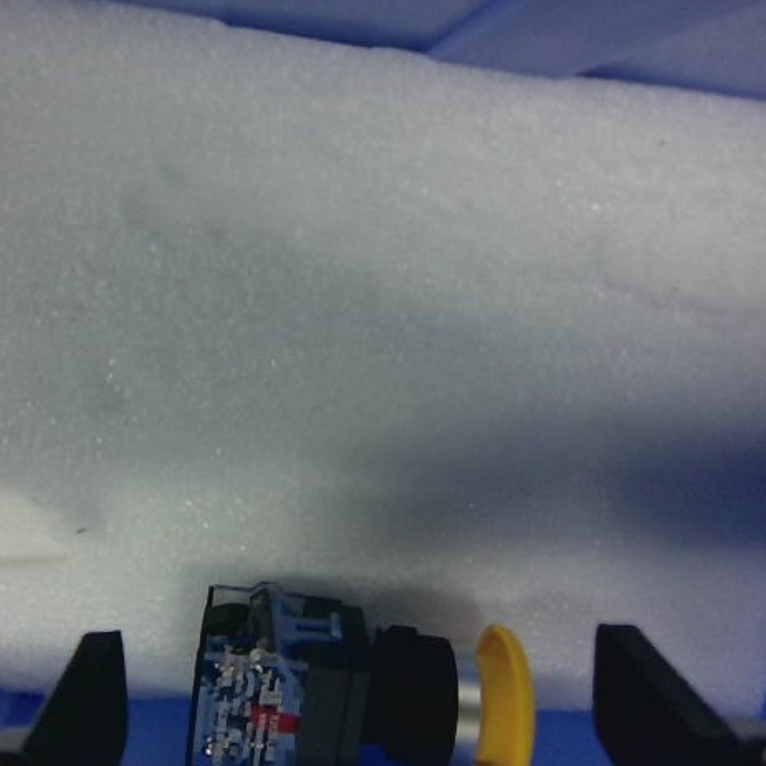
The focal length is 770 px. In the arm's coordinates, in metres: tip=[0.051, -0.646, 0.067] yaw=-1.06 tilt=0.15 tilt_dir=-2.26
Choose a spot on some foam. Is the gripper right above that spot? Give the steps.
Foam: at (181, 303)
Spot straight below the gripper: (334, 559)
Error right in the image ≈ -0.036 m
Error up in the image ≈ 0.066 m
Image right, in the arm's axes = (cos(yaw), sin(yaw)) = (cos(-1.06), sin(-1.06)) = (0.489, -0.872)
Image up, in the arm's axes = (-sin(yaw), cos(yaw)) = (0.872, 0.489)
Move = error right · image right + error up · image up = -0.036 · (0.489, -0.872) + 0.066 · (0.872, 0.489) = (0.040, 0.064) m
Goal = tip + move = (0.051, -0.646) + (0.040, 0.064) = (0.091, -0.582) m
Distance to move = √(0.040² + 0.064²) = 0.075 m
Lined up (within 0.02 m)? 0.075 ≥ 0.02, so no
